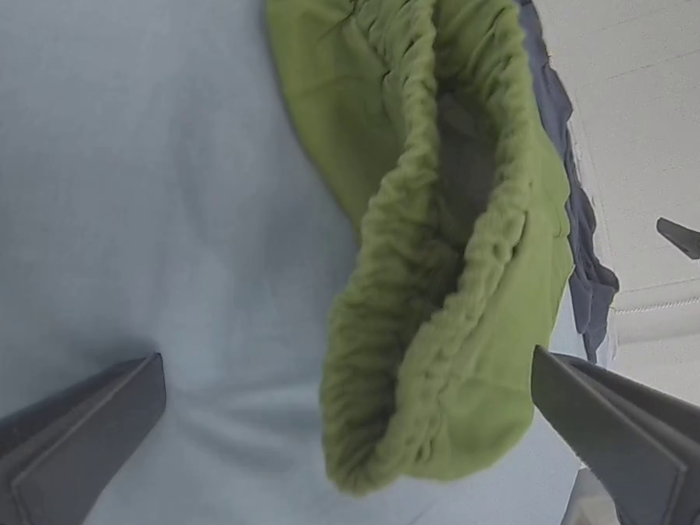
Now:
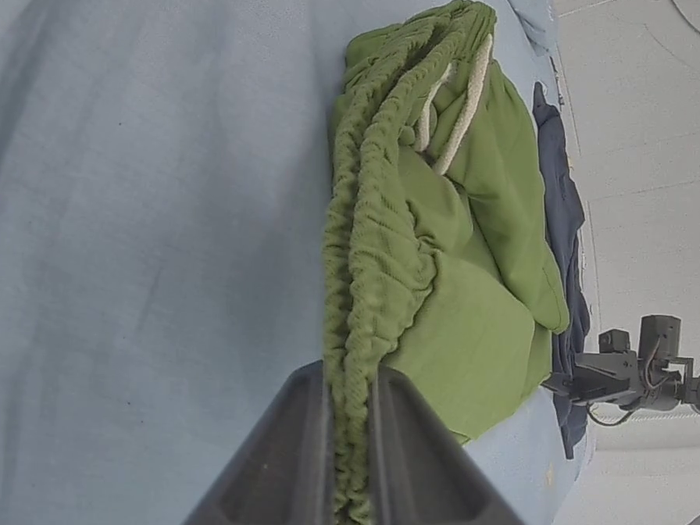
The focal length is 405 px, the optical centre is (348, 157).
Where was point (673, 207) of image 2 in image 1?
[664, 85]
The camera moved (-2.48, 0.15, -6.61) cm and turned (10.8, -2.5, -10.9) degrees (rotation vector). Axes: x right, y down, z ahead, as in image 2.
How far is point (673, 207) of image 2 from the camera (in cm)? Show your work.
In image 1: (664, 85)
Lens distortion: too large to triangulate
Depth ~ 82.1 cm
